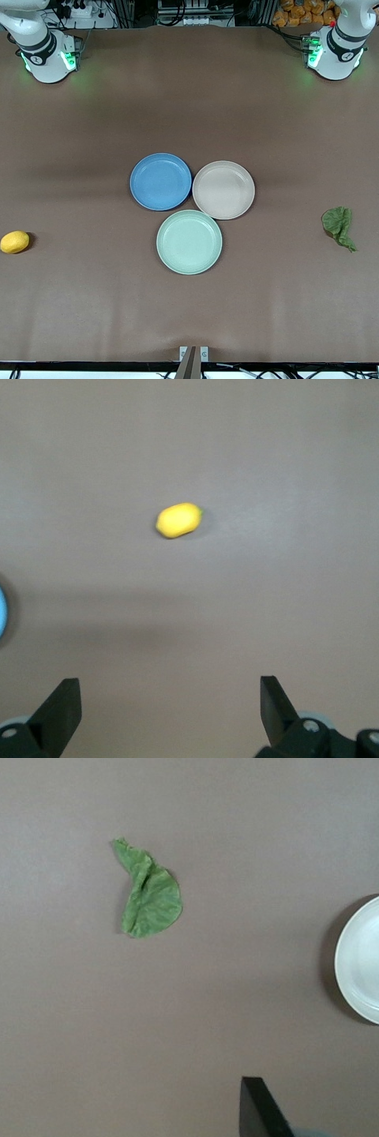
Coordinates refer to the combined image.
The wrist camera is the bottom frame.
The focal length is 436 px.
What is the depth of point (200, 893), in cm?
63.3
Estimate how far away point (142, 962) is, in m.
0.646
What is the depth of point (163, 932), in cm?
64.0
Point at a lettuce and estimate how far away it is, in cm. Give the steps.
Location: (148, 889)
Opposite edges: (145, 852), (153, 933)
Apparent size = sqrt((153 - 145)**2 + (933 - 852)**2) = 81 px
Real size ~ 11.8 cm
Distance = focal length * real size / apparent size = 436 * 11.8 / 81 = 63.5 cm
